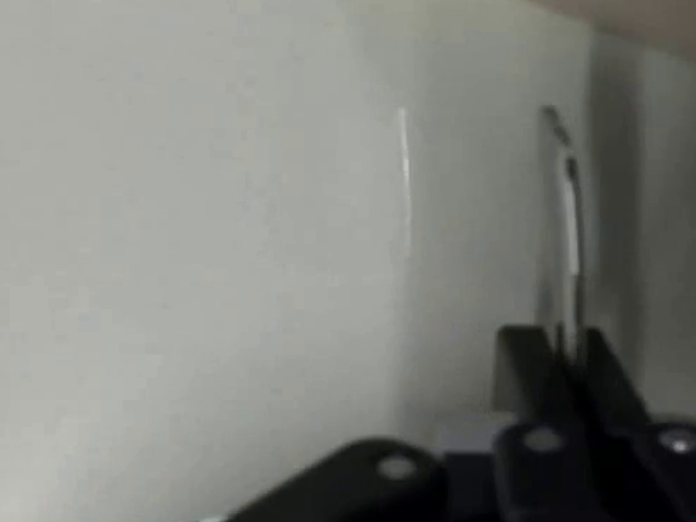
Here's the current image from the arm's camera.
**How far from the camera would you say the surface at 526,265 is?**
I'd say 19.7 centimetres.

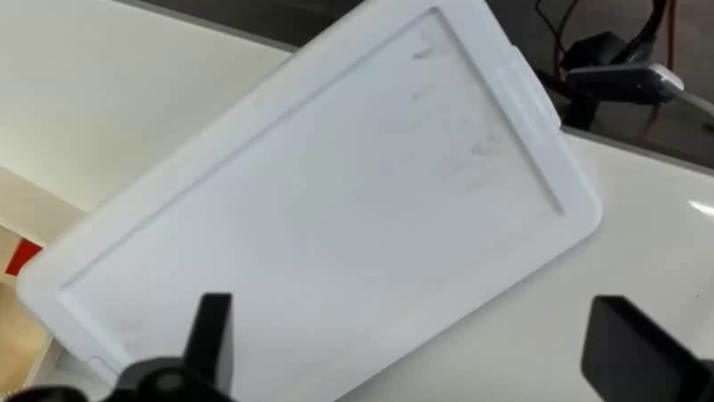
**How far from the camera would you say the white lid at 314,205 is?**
I'd say 41.2 centimetres.

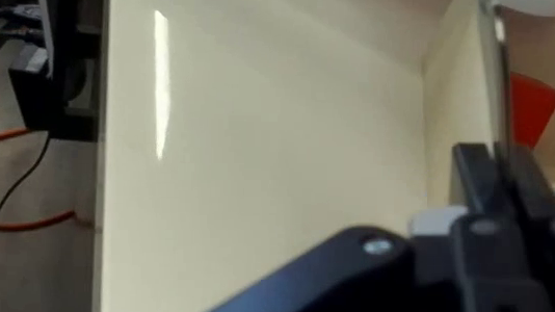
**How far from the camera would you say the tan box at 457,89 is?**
I'd say 31.4 centimetres.

